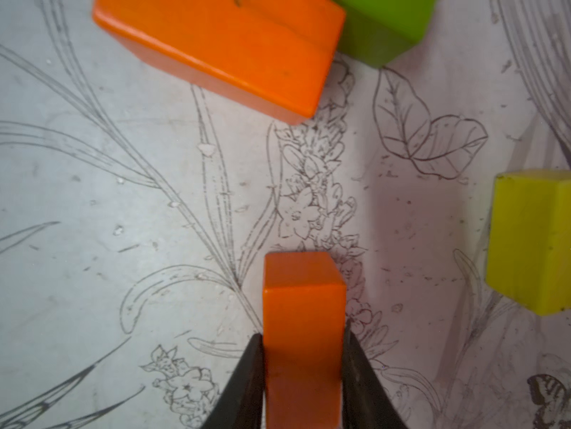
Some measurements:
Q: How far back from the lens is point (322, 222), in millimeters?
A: About 112 millimeters
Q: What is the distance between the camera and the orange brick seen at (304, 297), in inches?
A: About 3.3 inches
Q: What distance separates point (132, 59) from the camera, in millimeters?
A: About 89 millimeters
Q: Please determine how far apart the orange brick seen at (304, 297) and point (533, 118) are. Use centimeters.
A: About 14.4 centimeters
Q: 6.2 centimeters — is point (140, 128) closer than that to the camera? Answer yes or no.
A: No
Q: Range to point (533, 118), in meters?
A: About 0.114 meters
